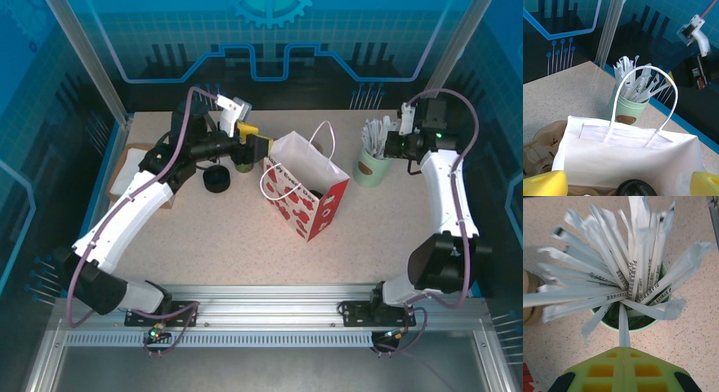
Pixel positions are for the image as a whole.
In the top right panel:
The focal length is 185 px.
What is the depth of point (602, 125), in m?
0.263
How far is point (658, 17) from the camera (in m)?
0.662
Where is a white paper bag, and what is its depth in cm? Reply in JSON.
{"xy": [626, 156], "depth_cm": 32.8}
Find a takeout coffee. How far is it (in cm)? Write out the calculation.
Position in the image: (636, 191)
Opposite edges: (617, 188), (654, 190)
Apparent size = sqrt((654 - 617)**2 + (190 - 188)**2) = 37 px
Real size ~ 7.4 cm
Depth = focal length * real size / apparent size = 185 * 7.4 / 37 = 37.0 cm
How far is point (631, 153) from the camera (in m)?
0.323
